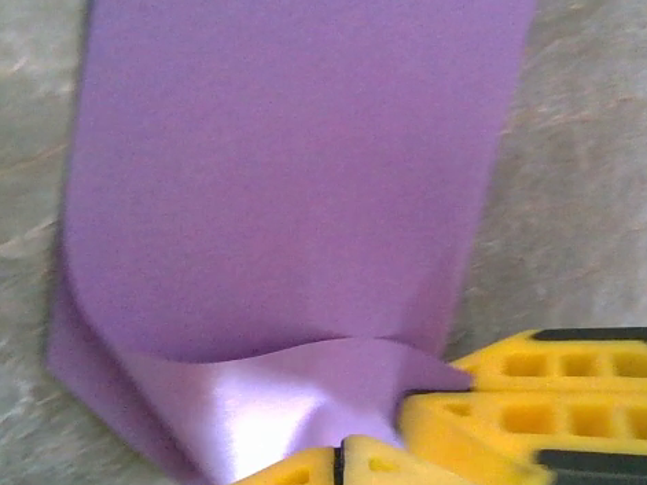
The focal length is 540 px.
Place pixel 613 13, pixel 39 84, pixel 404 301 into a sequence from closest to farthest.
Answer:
pixel 39 84
pixel 404 301
pixel 613 13

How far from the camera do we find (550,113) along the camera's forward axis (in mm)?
160

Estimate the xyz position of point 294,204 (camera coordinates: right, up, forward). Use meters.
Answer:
(-0.005, 0.007, 0.105)

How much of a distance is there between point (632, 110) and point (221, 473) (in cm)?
19.0

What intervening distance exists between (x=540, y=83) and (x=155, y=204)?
0.389 ft

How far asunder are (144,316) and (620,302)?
0.20 meters

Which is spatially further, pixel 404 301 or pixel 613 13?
pixel 613 13

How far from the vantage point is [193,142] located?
90 millimetres

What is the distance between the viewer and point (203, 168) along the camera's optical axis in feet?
0.30

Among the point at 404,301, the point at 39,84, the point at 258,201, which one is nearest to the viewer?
the point at 39,84

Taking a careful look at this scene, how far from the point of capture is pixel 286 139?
10.2cm

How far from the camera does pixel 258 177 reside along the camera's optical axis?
3.90 inches

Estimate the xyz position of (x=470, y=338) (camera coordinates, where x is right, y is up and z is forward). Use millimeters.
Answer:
(42, -27, 151)

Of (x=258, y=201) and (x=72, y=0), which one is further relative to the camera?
(x=258, y=201)

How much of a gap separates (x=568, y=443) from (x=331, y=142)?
0.252 feet

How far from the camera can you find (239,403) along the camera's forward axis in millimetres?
100

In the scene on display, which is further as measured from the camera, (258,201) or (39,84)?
(258,201)

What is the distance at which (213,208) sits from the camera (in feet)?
0.31

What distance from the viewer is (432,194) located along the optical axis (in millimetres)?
131

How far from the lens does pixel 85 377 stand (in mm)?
84

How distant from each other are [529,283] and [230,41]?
0.12 m

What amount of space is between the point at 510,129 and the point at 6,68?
0.12 m

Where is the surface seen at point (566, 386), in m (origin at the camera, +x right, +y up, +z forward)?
(0.056, -0.033, 0.120)
